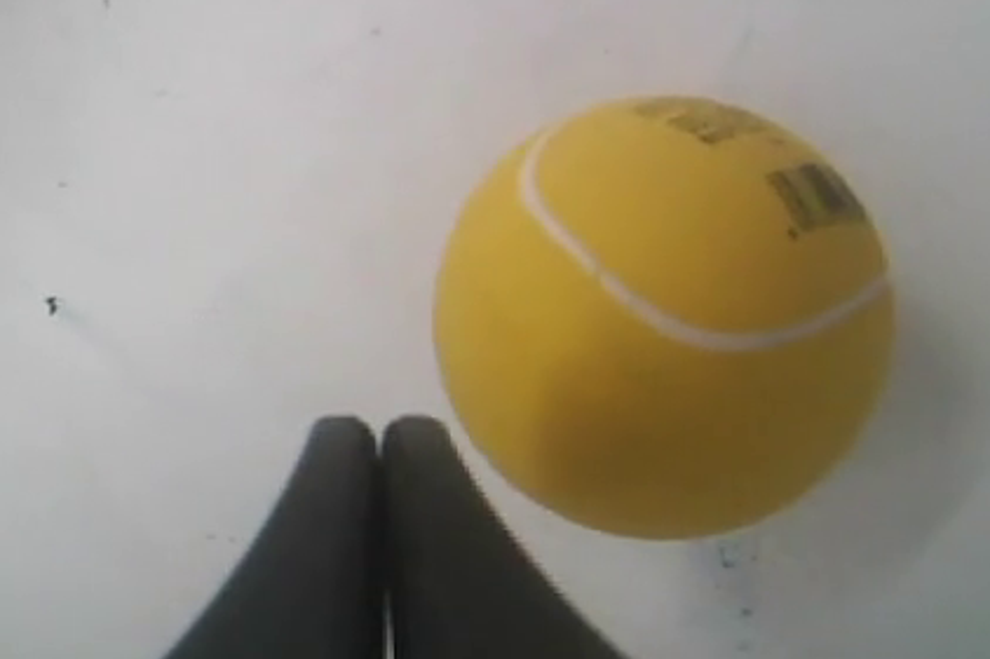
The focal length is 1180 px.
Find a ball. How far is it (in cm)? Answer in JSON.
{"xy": [667, 299], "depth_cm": 14.0}
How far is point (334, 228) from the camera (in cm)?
20.0
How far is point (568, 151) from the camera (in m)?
0.16
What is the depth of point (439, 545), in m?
0.10
